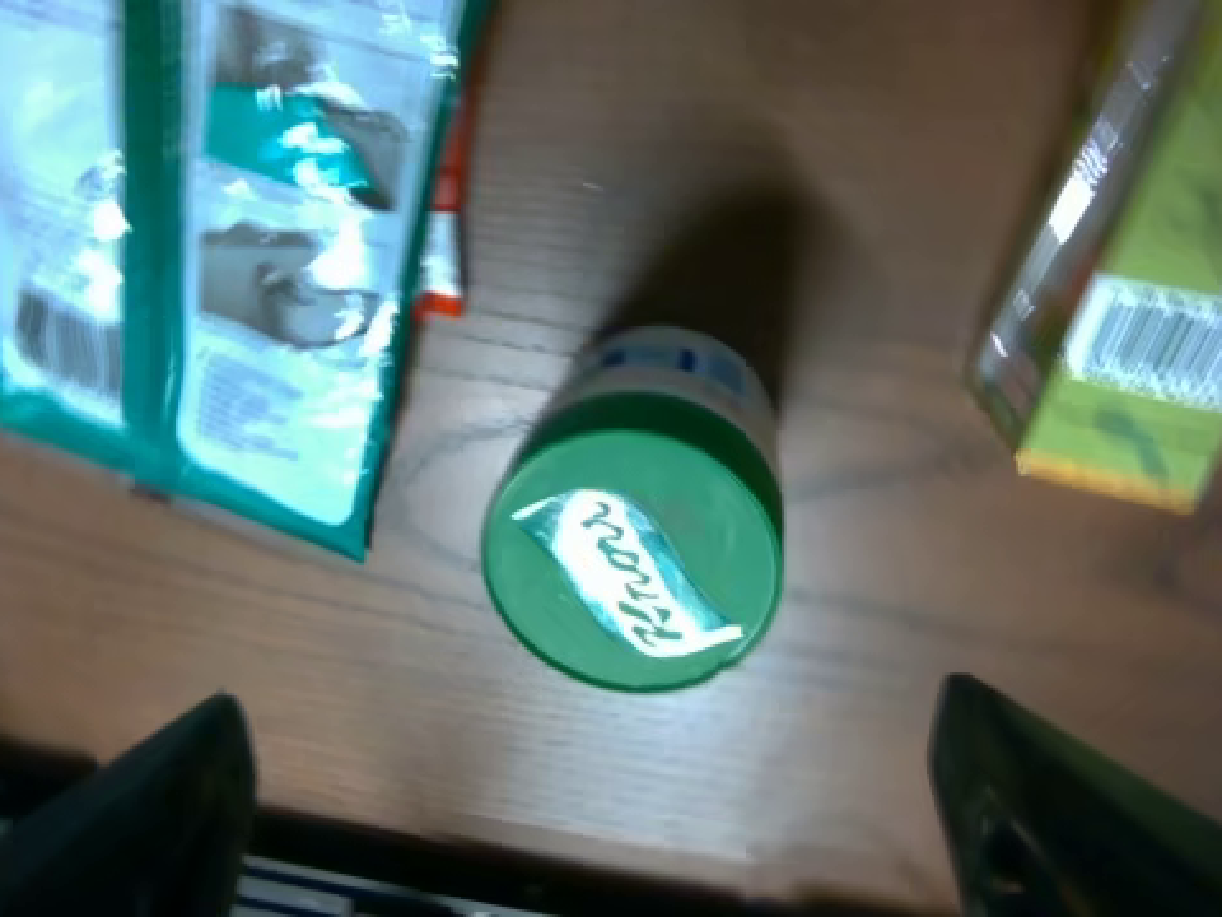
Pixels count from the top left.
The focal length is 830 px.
how wide the green-capped jar is?
A. 58 millimeters B. 105 millimeters C. 191 millimeters D. 348 millimeters

A

how far apart the package near 1207,202 and the green-capped jar near 630,536
A. 126 millimeters B. 210 millimeters

A

